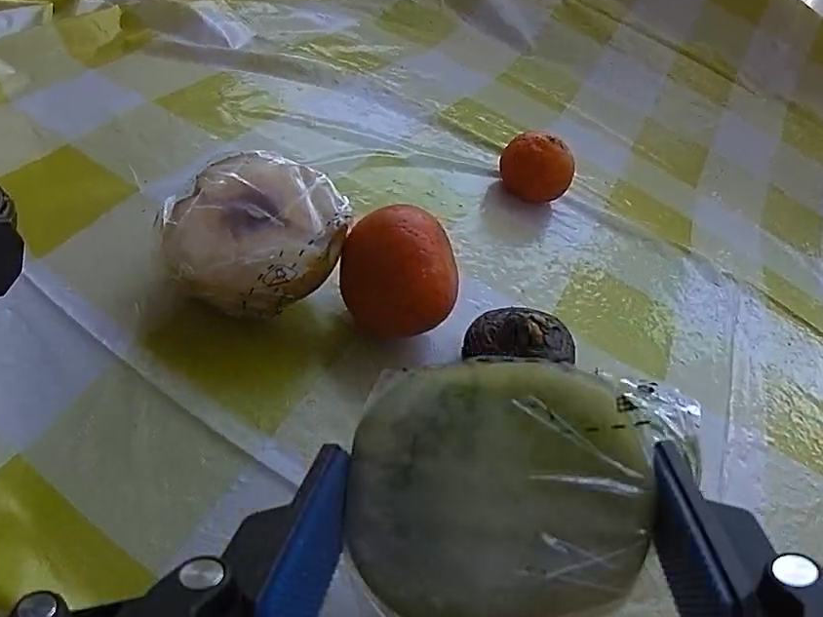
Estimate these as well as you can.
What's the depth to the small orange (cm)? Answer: 29.6
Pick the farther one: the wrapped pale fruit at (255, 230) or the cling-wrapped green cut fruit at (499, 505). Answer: wrapped pale fruit
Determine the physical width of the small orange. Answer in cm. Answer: 3.9
